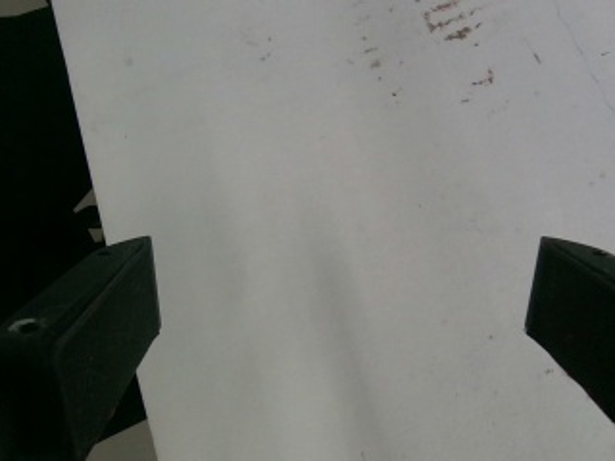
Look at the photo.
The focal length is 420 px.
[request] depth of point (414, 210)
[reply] ~23.4 cm.
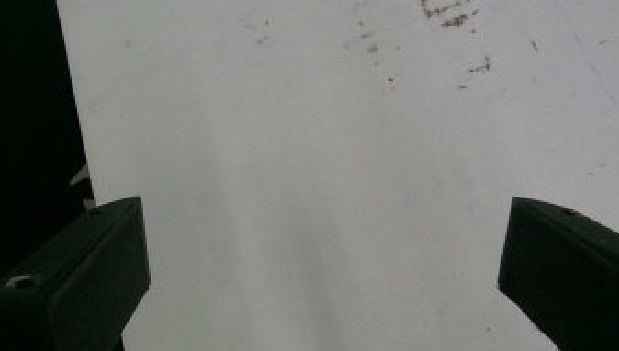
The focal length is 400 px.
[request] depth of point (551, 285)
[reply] ~8.3 cm.
